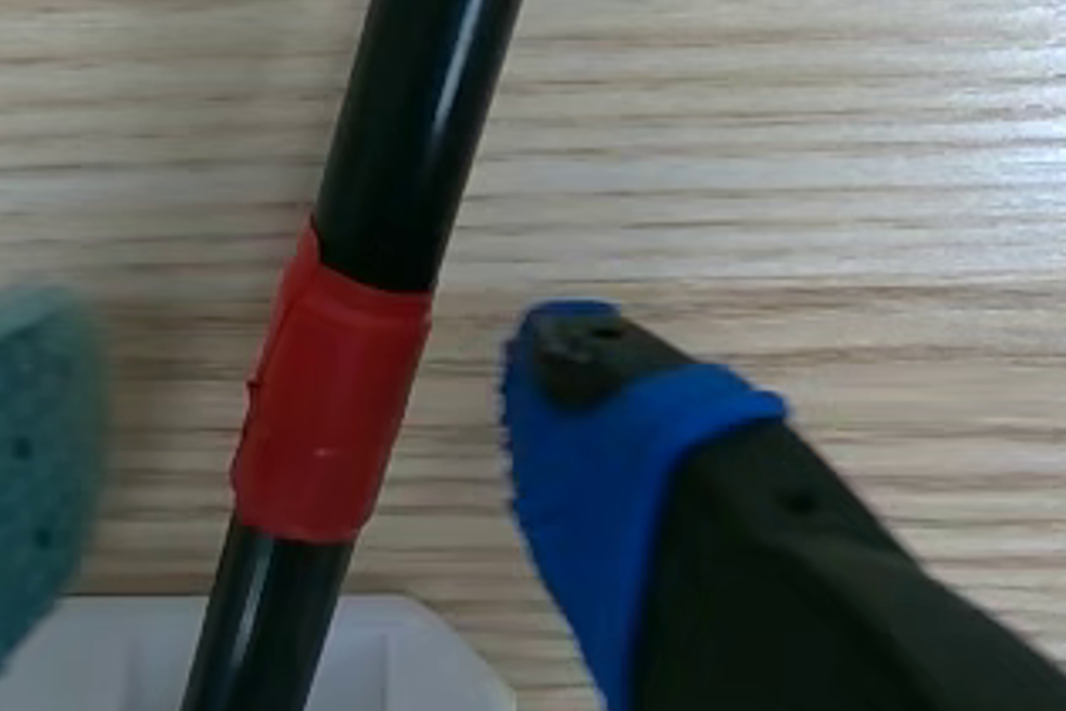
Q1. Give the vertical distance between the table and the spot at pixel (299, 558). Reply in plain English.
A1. It's 5.4 centimeters up.

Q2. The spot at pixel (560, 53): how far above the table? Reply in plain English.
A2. It's 0.0 centimeters up.

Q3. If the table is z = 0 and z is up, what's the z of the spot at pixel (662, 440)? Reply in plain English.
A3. Its height is 6.0 centimeters.

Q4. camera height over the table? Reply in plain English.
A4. The camera is at 13.1 centimeters.

